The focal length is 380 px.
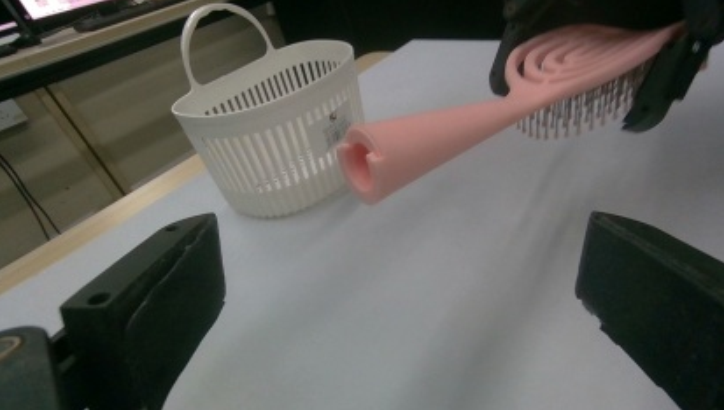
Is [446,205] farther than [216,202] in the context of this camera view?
No

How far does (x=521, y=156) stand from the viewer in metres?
0.322

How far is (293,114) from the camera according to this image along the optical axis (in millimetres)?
270

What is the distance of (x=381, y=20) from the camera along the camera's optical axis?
4.131 ft

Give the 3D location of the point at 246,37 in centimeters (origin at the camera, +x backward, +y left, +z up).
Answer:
(-156.4, 47.9, 69.4)

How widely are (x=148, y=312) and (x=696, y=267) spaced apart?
9.5 cm

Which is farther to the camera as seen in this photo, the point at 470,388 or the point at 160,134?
the point at 160,134

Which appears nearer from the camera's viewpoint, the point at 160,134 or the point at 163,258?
the point at 163,258

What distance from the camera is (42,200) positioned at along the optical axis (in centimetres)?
118.1

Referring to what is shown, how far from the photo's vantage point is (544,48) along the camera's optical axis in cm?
20.6

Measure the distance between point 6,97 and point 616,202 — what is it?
3.562 feet

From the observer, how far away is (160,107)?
140.3 cm

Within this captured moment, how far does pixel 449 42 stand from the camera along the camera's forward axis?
577 mm

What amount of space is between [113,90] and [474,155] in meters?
1.371

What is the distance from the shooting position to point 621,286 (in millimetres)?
80

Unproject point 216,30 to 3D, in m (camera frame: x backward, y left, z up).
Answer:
(-1.461, 0.564, 0.676)

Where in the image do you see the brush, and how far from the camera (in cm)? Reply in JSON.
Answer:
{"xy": [477, 125], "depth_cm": 15.3}

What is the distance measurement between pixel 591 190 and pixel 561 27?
12.0 cm
